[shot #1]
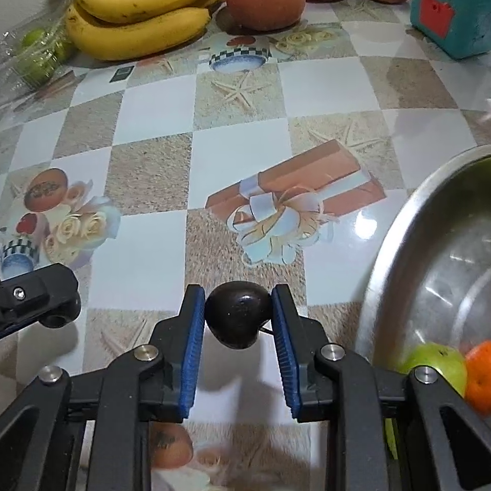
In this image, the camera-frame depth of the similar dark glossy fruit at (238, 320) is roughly 11 cm.
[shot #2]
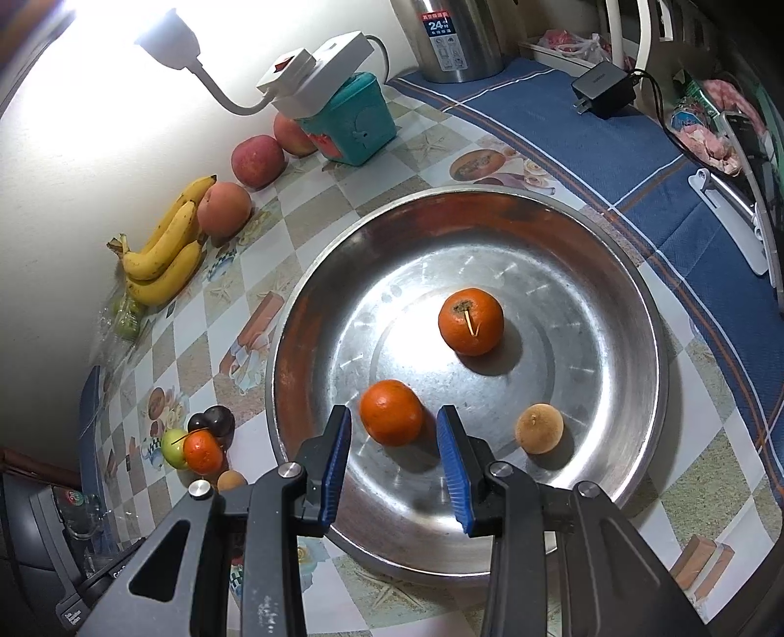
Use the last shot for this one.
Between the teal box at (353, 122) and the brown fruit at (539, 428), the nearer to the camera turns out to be the brown fruit.
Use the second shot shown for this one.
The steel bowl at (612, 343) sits 14 cm from the camera.
